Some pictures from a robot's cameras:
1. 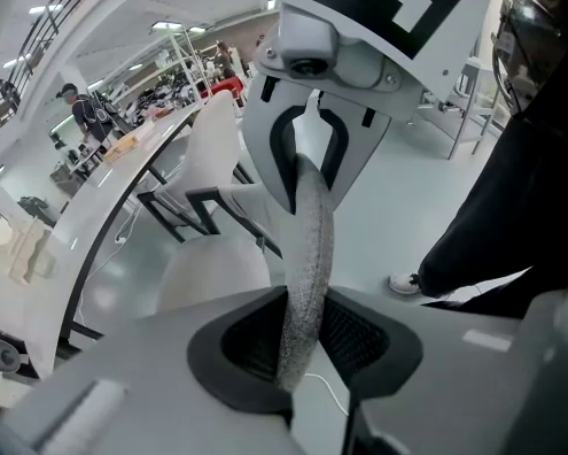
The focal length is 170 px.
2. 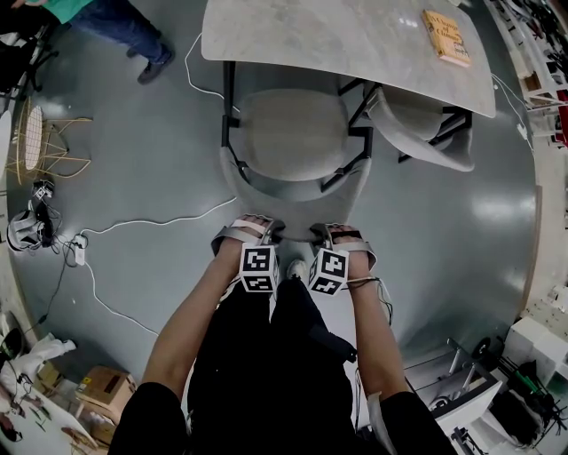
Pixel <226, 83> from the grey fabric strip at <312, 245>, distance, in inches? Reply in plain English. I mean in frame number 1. I'd say 141.8 inches.
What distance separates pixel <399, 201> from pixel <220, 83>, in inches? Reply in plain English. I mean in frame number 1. Looks like 139.9 inches.
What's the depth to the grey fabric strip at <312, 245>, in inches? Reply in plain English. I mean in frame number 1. I'd say 4.1 inches.
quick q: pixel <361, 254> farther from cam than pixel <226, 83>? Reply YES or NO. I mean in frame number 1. NO.
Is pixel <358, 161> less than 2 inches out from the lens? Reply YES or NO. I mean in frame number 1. NO.
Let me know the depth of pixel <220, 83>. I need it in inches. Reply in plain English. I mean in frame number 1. The camera is 98.4 inches from pixel <220, 83>.
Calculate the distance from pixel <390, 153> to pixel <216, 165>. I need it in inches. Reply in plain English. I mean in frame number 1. That's roughly 51.9 inches.
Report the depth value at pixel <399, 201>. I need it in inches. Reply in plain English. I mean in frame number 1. Roughly 37.0 inches from the viewpoint.
